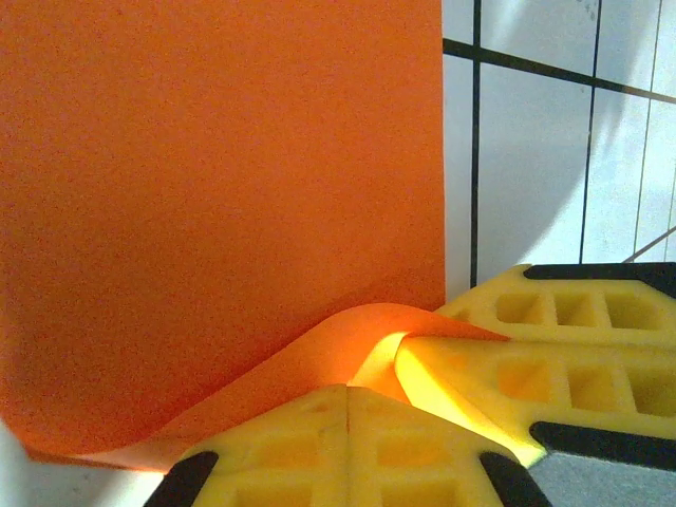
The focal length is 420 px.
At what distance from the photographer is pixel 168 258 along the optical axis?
6.7 cm

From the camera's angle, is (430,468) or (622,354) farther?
(622,354)

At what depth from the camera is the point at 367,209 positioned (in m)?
0.097

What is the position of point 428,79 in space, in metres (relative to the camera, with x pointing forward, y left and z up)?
(0.106, -0.024, 0.045)

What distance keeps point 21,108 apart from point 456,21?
0.340 ft

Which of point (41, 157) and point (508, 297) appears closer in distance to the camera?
point (41, 157)

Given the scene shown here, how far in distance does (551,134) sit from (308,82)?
0.396 feet

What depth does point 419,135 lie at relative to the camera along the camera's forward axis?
10.7 centimetres

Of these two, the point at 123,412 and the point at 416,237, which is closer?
the point at 123,412

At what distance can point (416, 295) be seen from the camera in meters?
0.114

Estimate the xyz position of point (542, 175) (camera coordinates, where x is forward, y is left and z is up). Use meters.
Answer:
(0.161, -0.080, 0.031)

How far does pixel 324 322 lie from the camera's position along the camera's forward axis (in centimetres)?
8.9

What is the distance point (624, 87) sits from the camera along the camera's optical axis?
215 millimetres

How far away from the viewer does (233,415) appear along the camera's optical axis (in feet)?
0.251

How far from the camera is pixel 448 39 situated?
11.0 centimetres

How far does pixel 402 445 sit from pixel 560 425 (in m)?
0.033

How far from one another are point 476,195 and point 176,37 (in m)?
0.097
